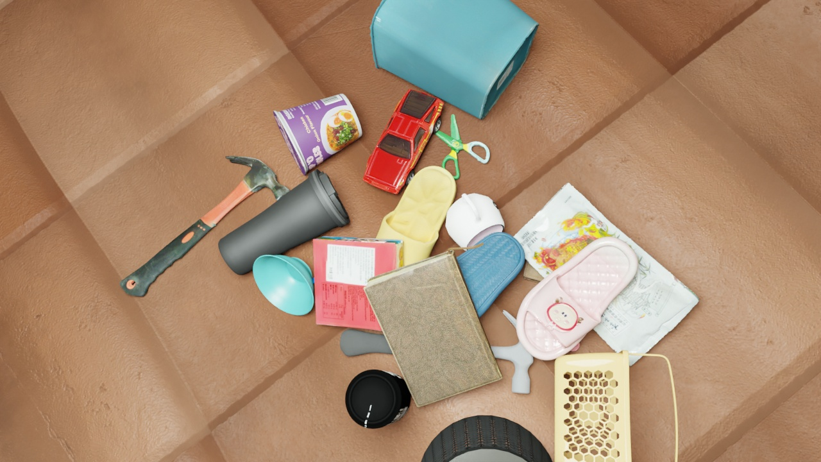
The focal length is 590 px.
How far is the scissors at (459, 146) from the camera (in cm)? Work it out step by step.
Edges: (450, 118), (490, 157)
Actual span parallel to the image plane ≈ 9.8 cm
Span in the image = √((490 - 450)² + (157 - 118)²) = 56 px
Depth = focal length × actual span / span in the image = 590 × 9.8 / 56 = 103.2 cm
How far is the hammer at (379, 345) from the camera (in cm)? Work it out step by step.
Edges: (340, 336), (530, 378)
Actual span parallel to the image plane ≈ 31.4 cm
Span in the image = √((530 - 340)² + (378 - 336)²) = 195 px
Depth = focal length × actual span / span in the image = 590 × 31.4 / 195 = 95.0 cm
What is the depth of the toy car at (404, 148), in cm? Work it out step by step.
Edges: (429, 94), (379, 189)
Actual span parallel to the image plane ≈ 18.8 cm
Span in the image = √((429 - 379)² + (189 - 94)²) = 107 px
Depth = focal length × actual span / span in the image = 590 × 18.8 / 107 = 103.7 cm
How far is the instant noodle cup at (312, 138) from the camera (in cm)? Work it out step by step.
Edges: (287, 144), (354, 109)
Actual span parallel to the image plane ≈ 13.2 cm
Span in the image = √((354 - 287)² + (144 - 109)²) = 76 px
Depth = focal length × actual span / span in the image = 590 × 13.2 / 76 = 102.5 cm
